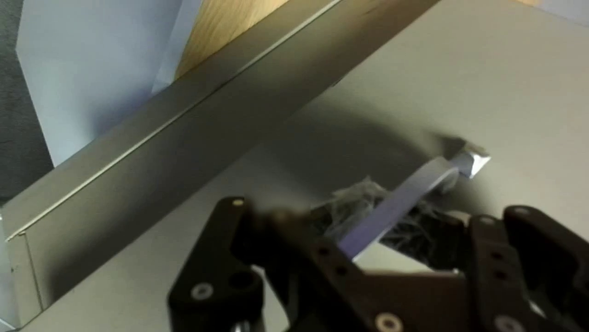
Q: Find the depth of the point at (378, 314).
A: The distance from the camera to the point at (378, 314) is 7.0 cm.
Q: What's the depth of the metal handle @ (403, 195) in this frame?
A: The metal handle @ (403, 195) has a depth from the camera of 13.7 cm.
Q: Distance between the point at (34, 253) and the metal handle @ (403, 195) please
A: Between the point at (34, 253) and the metal handle @ (403, 195), the distance is 24.5 cm.
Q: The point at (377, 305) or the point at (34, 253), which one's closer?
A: Depth-wise, of the point at (34, 253) and the point at (377, 305), the nearer is the point at (377, 305).
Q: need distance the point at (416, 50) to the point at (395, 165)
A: In the real scene, the point at (416, 50) and the point at (395, 165) are separated by 8.8 cm, point to point.
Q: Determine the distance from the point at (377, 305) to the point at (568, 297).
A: A straight line from the point at (377, 305) to the point at (568, 297) would be 6.2 cm long.
